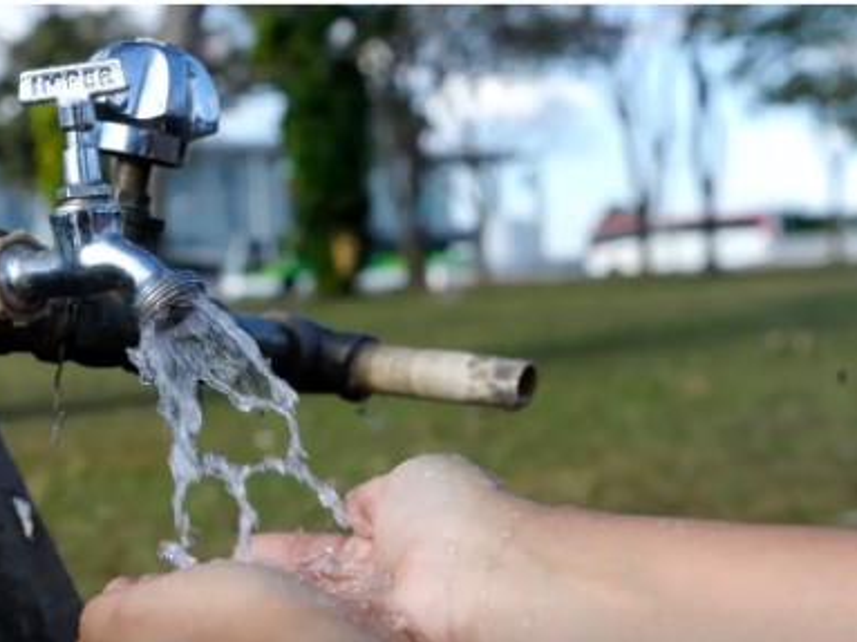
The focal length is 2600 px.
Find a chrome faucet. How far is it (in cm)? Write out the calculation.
Position in the image: (81, 215)
Endpoints: (68, 65), (88, 294)
Apparent size = √((88 - 68)² + (294 - 65)²) = 230 px
Actual size ≈ 8.1 cm
Depth = focal length × actual size / apparent size = 2600 × 8.1 / 230 = 91.6 cm
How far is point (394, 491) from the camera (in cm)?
98.7
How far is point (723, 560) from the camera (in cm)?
89.5
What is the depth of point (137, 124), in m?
0.99
